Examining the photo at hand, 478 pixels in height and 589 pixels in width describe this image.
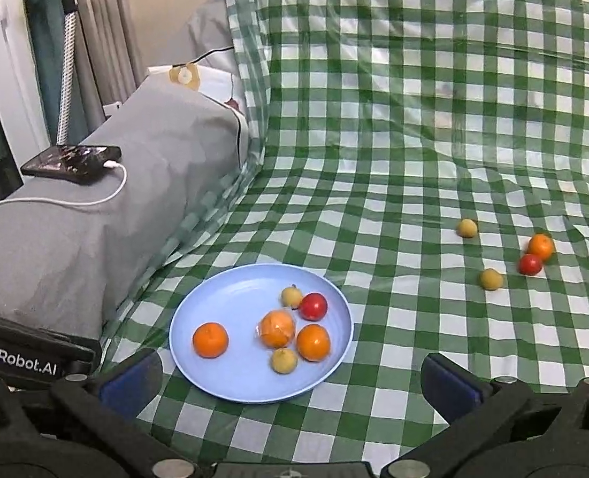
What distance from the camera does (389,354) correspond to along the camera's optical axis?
0.40 meters

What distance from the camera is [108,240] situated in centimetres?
43.7

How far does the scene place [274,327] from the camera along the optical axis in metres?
0.40

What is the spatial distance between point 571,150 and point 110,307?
32.12 inches

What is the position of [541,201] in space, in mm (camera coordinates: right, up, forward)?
(418, 69, 586)

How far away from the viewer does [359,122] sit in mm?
730

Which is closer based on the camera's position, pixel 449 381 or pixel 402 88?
pixel 449 381

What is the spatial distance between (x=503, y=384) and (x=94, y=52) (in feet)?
3.55

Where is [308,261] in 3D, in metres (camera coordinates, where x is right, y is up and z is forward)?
(0.019, -0.031, 0.537)

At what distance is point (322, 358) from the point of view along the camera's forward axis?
0.39m

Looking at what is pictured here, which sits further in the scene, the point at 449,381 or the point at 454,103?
the point at 454,103

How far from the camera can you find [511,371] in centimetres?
35.8

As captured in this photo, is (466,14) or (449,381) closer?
(449,381)

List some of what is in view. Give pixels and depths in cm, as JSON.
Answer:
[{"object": "cloth", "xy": [511, 313], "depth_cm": 42.7}, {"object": "blue plate", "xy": [210, 298], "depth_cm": 46.9}, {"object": "checked cover", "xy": [456, 127], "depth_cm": 69.1}, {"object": "wrapped orange", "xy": [278, 328], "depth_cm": 39.9}]

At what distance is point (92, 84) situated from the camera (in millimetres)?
905

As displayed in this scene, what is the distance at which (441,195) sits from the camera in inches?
25.11

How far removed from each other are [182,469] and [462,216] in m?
0.61

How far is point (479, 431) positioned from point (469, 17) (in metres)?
0.75
